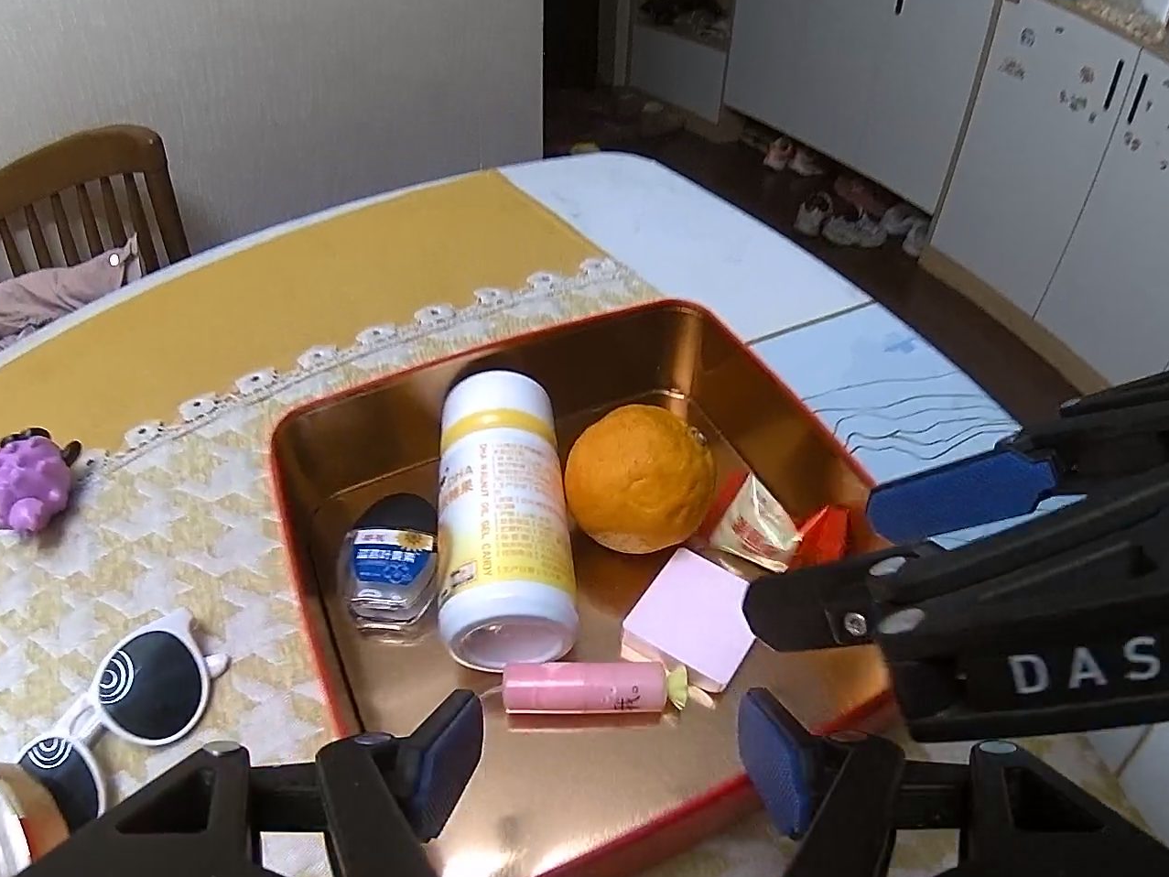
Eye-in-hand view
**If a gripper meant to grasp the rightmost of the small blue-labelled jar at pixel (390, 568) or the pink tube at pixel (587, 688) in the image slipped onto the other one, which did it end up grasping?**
the small blue-labelled jar

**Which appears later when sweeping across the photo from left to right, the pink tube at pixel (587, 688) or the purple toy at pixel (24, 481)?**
the pink tube

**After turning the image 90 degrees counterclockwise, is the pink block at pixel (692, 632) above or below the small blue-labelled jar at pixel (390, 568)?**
above

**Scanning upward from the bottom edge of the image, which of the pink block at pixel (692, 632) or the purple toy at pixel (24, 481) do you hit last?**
the purple toy

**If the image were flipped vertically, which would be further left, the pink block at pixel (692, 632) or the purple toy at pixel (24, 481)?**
the purple toy

